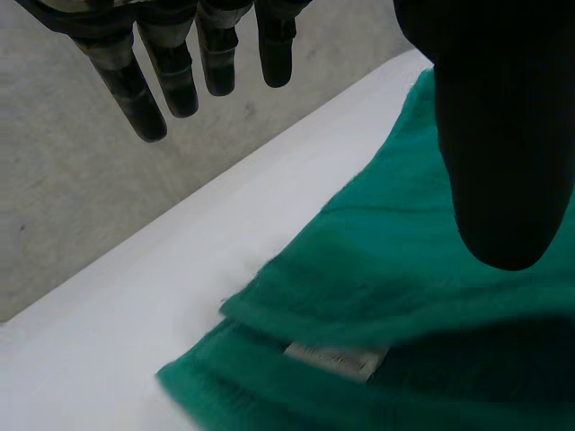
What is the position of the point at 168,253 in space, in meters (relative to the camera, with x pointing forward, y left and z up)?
(0.428, 0.146, -0.043)

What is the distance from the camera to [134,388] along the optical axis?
240mm

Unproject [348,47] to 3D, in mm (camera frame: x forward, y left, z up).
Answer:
(795, -135, 389)

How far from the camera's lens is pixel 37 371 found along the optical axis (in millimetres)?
321

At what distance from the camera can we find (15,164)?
1.631 feet

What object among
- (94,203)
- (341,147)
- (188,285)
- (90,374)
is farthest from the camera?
(94,203)

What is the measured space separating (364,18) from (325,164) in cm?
56.6

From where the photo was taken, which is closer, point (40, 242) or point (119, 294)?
point (119, 294)

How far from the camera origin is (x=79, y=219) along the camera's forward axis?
547mm

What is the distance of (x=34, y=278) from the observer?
0.52 meters

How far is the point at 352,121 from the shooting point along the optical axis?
0.54 meters

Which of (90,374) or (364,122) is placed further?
(364,122)

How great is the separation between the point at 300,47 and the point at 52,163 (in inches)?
20.08

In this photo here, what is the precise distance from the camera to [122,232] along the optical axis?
58.3 centimetres

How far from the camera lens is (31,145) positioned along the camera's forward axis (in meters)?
0.51

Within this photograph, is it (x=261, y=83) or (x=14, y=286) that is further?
(x=261, y=83)

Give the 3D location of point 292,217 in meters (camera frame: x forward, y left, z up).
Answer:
(0.350, -0.004, 0.001)

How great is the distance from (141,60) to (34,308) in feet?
1.34

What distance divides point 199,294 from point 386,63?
761 millimetres

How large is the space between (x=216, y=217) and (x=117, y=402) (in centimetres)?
25.6

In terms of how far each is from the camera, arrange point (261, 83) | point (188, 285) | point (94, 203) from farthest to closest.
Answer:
point (261, 83) → point (94, 203) → point (188, 285)

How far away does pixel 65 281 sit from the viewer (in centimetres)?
53.9

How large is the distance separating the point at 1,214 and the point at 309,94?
0.58 metres
